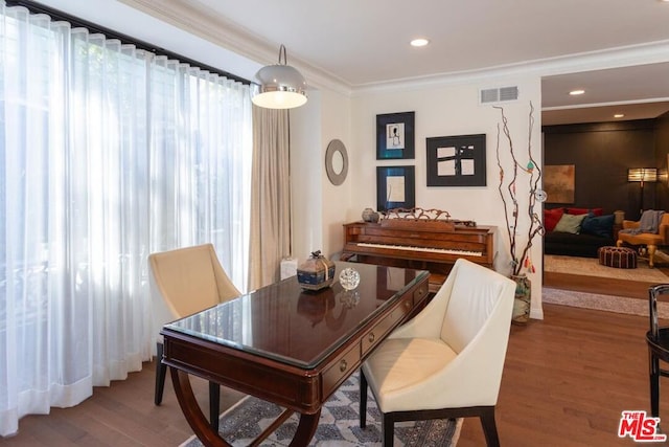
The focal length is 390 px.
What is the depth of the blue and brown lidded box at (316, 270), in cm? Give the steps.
Edge pixels: (317, 250), (317, 290)
Physical span ≈ 21.0 cm
Span in the image = 290 − 250 = 40 px
Depth = focal length × physical span / span in the image = 390 × 21.0 / 40 = 204.8 cm
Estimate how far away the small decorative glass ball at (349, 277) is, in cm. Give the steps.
Edge pixels: (349, 267), (349, 290)
Physical span ≈ 12.4 cm
Span in the image = 290 − 267 = 23 px
Depth = focal length × physical span / span in the image = 390 × 12.4 / 23 = 210.3 cm
